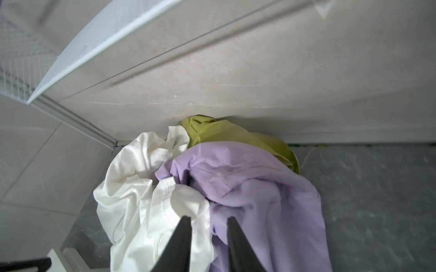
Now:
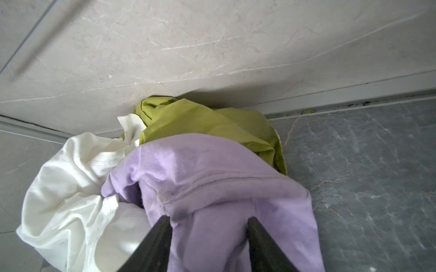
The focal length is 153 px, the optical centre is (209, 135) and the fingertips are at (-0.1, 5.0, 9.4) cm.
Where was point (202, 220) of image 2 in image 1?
[251, 184]
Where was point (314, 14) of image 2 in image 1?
[327, 80]
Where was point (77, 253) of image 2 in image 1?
[130, 218]
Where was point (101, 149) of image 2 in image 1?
[157, 146]
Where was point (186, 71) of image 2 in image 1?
[231, 101]
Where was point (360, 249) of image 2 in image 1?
[361, 256]
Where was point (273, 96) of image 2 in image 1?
[293, 130]
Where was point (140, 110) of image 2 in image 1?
[188, 124]
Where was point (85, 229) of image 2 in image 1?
[139, 202]
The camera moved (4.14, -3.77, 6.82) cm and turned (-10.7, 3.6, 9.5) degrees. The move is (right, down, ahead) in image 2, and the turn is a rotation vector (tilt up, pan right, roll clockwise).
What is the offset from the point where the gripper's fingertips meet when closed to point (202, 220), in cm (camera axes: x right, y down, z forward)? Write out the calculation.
Match in image 1: (251, 184)
Lens distortion: small
Corrected for the turn = (251, 184) rotated by (10.7, -3.6, -9.5) degrees = (244, 147)
Shift in y = 147 − 220 = -73 px
Pixels from centre = 147 − 135 = 12 px
Depth = (focal length × move down − pixels from centre × move ahead) / shift = (153 × (-3.77) − 12 × 6.82) / (-73) = (-576.81 − 81.84) / (-73) = -658.65 / (-73) = 9.0 cm
Right of the camera ≈ -0.4 cm
Down from the camera ≈ 4.7 cm
From the fingertips = (right, down, depth) − fingertips = (-0.4, 4.7, 9.0) − (-0.1, 5.0, 9.4) = (-0.3, -0.3, -0.4) cm
Is that point where the fingertips would close? yes
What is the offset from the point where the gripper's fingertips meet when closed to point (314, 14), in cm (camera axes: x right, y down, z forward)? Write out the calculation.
Match in image 1: (327, 80)
Lens distortion: small, but non-square pixels can throw off triangulation
Depth by eye ≈ 13.2 cm
Right of the camera ≈ 9.1 cm
Down from the camera ≈ -9.8 cm
From the fingertips = (right, down, depth) − fingertips = (9.1, -9.8, 13.2) − (-0.1, 5.0, 9.4) = (9.2, -14.8, 3.8) cm
Is that point where the fingertips would close? no
